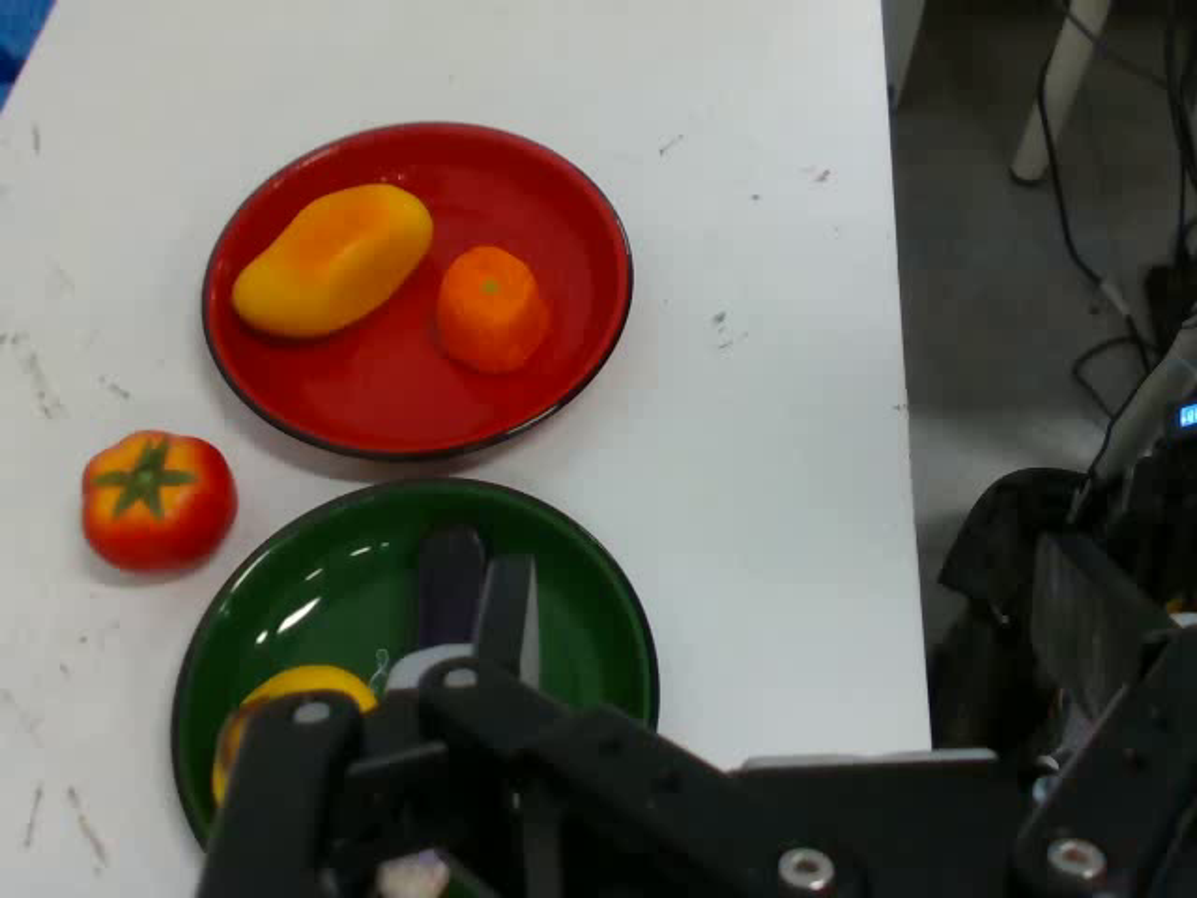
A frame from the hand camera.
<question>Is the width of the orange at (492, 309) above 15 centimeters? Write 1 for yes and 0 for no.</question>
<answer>0</answer>
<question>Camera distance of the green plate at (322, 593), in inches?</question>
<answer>Depth: 21.8 inches.</answer>
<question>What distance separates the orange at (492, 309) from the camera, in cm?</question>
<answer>59.9 centimeters, roughly.</answer>
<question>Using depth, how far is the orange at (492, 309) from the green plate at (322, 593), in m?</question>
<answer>~0.171 meters</answer>
